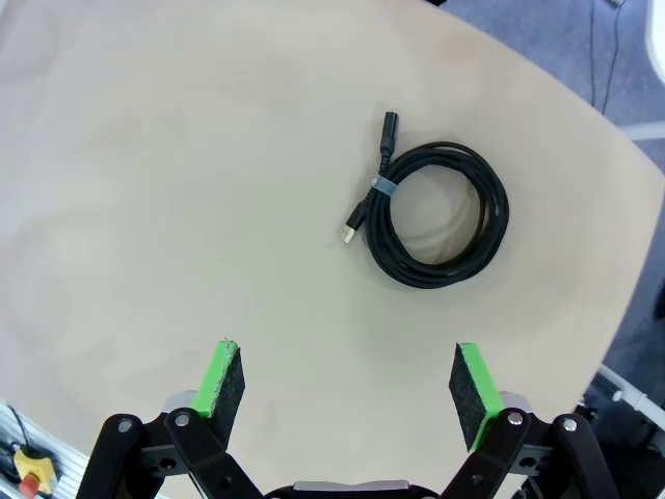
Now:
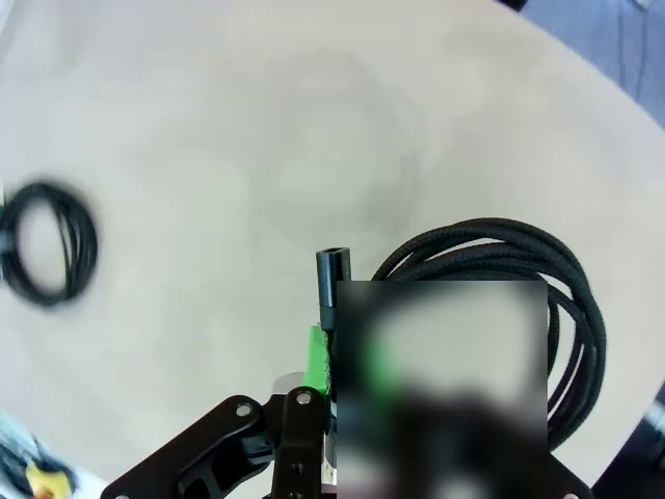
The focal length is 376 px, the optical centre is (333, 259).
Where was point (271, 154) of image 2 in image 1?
[205, 138]
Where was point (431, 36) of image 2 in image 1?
[342, 30]
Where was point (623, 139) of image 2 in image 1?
[538, 111]
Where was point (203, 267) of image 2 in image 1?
[151, 236]
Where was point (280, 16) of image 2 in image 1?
[214, 22]
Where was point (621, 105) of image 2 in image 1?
[535, 79]
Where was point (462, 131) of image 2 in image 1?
[369, 110]
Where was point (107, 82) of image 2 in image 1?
[76, 84]
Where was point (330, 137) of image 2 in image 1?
[253, 122]
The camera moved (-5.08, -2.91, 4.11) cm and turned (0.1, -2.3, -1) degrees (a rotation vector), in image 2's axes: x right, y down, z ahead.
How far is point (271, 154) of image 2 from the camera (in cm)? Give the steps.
Match in image 1: (205, 138)
Lens distortion: too large to triangulate
Depth ~ 25.7 cm
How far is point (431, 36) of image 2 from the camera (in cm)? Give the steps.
Match in image 1: (342, 30)
Lens distortion: too large to triangulate
Depth ~ 24.0 cm
